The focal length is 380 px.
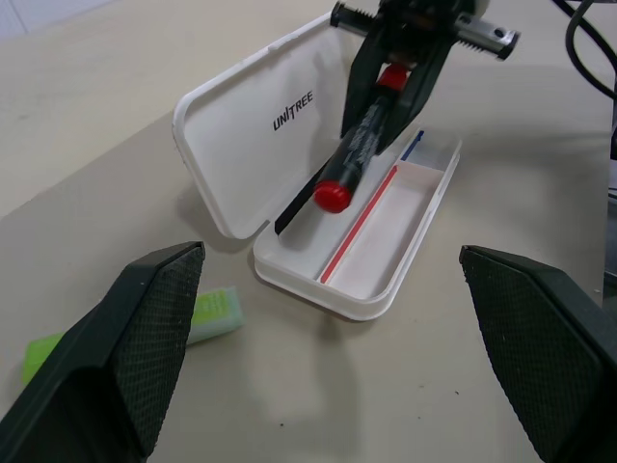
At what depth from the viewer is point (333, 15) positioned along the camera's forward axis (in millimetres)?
235

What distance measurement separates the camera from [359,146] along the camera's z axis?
195mm

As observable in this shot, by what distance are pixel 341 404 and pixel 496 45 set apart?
7.97 inches

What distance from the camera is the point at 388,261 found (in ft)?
0.763

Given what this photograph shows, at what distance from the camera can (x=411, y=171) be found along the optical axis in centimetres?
27.5

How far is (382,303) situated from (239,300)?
82 millimetres

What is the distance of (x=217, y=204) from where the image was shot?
0.697 ft

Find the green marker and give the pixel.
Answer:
(198, 323)

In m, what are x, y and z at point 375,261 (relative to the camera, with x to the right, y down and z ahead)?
(0.041, 0.018, 0.233)

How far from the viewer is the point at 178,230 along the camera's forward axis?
0.261 m

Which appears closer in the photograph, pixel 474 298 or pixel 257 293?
pixel 474 298

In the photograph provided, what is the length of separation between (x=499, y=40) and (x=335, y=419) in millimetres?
211

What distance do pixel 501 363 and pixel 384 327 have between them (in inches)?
4.97

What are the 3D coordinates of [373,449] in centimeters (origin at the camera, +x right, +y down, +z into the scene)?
(2.9, 9.8, 17.0)

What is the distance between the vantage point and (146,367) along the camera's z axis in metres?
0.067

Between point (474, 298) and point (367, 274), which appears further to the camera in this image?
point (367, 274)

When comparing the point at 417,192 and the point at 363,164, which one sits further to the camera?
the point at 417,192

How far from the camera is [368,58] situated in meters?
0.214

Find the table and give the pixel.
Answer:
(87, 125)
